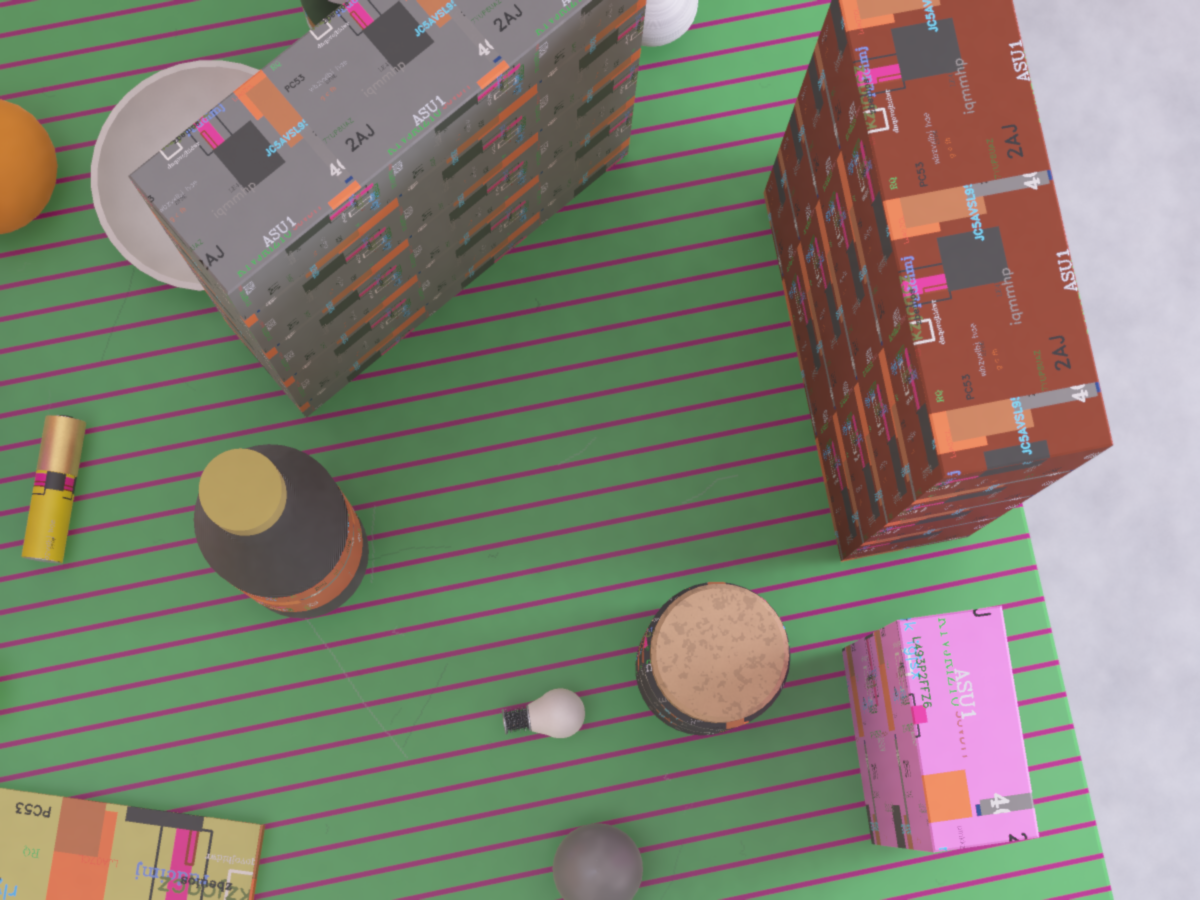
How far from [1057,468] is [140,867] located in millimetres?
459

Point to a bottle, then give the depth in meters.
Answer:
(280,530), 0.936 meters

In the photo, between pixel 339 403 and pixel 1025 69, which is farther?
pixel 339 403

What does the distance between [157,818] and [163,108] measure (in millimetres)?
323

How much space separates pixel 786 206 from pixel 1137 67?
955mm

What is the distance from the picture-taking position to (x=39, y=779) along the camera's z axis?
1112 millimetres

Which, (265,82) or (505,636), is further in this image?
(505,636)

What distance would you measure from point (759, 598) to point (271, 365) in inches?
8.68

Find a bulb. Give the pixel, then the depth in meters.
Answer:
(548, 715), 1.100 meters

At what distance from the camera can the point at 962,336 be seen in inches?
33.27

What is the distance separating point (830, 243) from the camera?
98.5 centimetres

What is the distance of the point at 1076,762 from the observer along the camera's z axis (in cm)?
112.3

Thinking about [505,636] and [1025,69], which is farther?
[505,636]

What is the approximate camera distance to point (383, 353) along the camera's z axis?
1.139 m

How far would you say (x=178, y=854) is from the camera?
43.23 inches

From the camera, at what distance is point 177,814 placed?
43.33 inches

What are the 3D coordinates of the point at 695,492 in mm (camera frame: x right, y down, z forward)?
(44, 19, 1136)

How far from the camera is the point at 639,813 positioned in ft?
3.660

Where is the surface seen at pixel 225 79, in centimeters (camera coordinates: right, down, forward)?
(-17.2, -17.0, 113.9)
